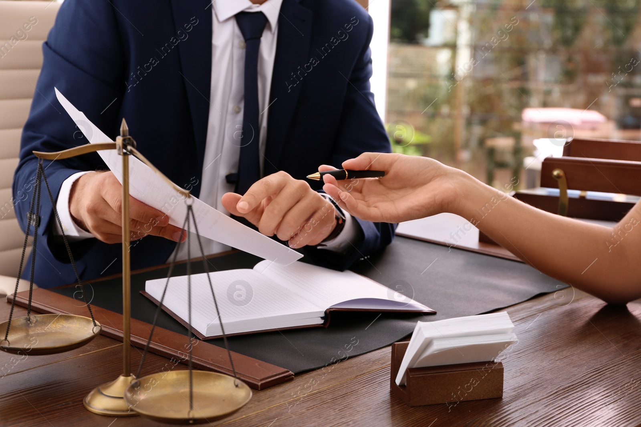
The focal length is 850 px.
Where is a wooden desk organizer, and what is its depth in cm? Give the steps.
Pixel: (446, 381)
Edges: (390, 378), (502, 383)
Apparent size = sqrt((502 - 390)^2 + (383 - 378)^2) = 112 px
Real size: about 9.8 cm
Depth = focal length * real size / apparent size = 850 * 9.8 / 112 = 74.4 cm
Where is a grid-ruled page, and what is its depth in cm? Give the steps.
Pixel: (232, 299)
Edges: (145, 289), (322, 309)
Apparent size = sqrt((322 - 145)^2 + (309 - 289)^2) = 178 px
Real size: about 19.0 cm
Depth = focal length * real size / apparent size = 850 * 19.0 / 178 = 90.7 cm
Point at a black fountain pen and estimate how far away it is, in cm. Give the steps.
Pixel: (347, 174)
Edges: (307, 175), (384, 173)
Apparent size = sqrt((384 - 307)^2 + (175 - 173)^2) = 77 px
Real size: about 9.0 cm
Depth = focal length * real size / apparent size = 850 * 9.0 / 77 = 99.4 cm
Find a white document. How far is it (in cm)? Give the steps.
Pixel: (177, 203)
Edges: (56, 94), (290, 263)
Apparent size = sqrt((290 - 56)^2 + (263 - 94)^2) = 289 px
Real size: about 27.0 cm
Depth = focal length * real size / apparent size = 850 * 27.0 / 289 = 79.4 cm
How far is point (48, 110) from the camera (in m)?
1.165
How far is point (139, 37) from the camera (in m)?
1.190
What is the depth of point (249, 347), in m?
0.816
